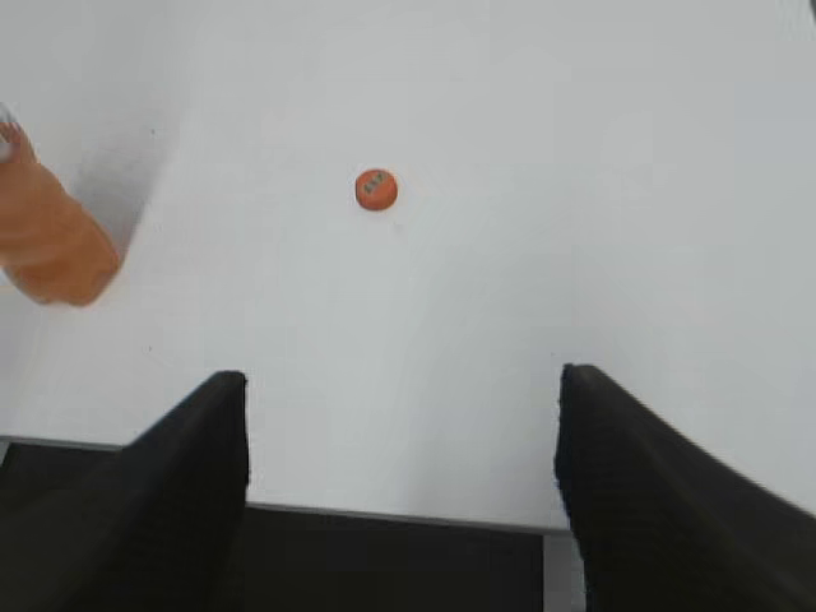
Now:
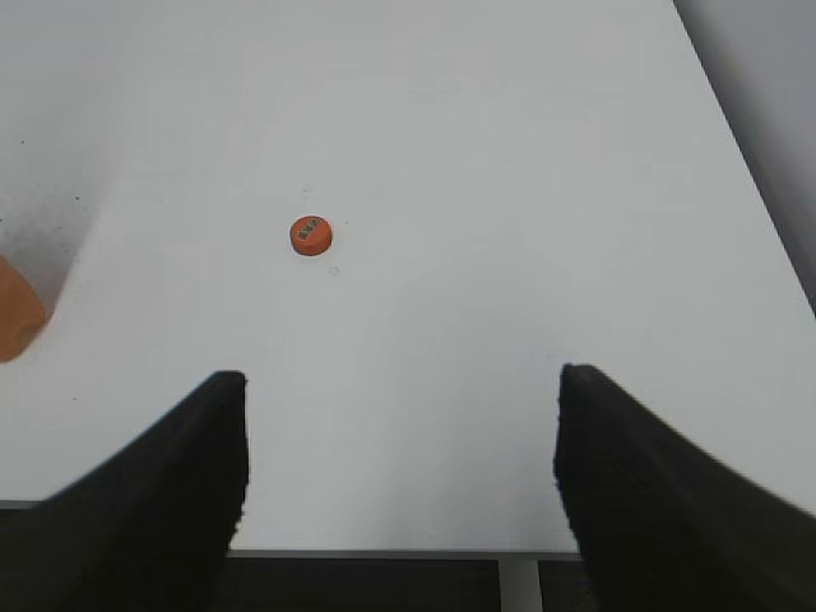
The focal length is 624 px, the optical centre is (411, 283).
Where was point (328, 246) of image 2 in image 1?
[392, 202]
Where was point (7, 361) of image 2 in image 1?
[82, 306]
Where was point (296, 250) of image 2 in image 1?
[360, 204]
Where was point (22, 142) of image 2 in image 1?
[94, 79]
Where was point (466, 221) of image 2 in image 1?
[537, 180]
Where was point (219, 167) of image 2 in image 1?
[286, 113]
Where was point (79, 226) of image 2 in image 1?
[149, 169]
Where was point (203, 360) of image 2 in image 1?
[267, 313]
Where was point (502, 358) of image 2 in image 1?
[567, 330]
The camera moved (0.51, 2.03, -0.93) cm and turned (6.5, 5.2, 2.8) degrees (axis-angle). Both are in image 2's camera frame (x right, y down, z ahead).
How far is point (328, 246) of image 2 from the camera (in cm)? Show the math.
Match in image 1: (392, 202)
Lens distortion: small
Without the rotation = (392, 202) rotated by (-6.5, -5.2, -2.8) degrees = (333, 275)
Parallax in y = 275 - 246 = 29 px
Pixels from centre = 275 - 283 = -8 px
Depth = (focal length * move down - pixels from centre * move ahead) / parallax = (624 * 2.03 - (-8) * (-0.93)) / 29 = (1266.72 - 7.44) / 29 = 1259.28 / 29 = 43.4 cm
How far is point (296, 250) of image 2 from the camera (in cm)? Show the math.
Match in image 1: (360, 204)
Lens distortion: small
Without the rotation = (360, 204) rotated by (-6.5, -5.2, -2.8) degrees = (301, 279)
Parallax in y = 279 - 250 = 29 px
Pixels from centre = 279 - 283 = -4 px
Depth = (focal length * move down - pixels from centre * move ahead) / parallax = (624 * 2.03 - (-4) * (-0.93)) / 29 = (1266.72 - 3.72) / 29 = 1263 / 29 = 43.6 cm
